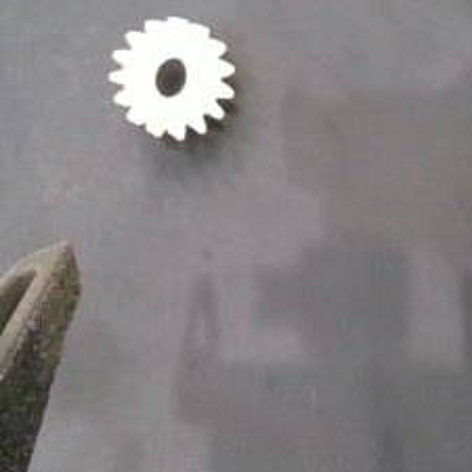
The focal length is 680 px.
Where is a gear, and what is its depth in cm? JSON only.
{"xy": [173, 72], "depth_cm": 24.9}
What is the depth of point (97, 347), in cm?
28.0
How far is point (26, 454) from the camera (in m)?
0.103
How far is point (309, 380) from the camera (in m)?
0.273
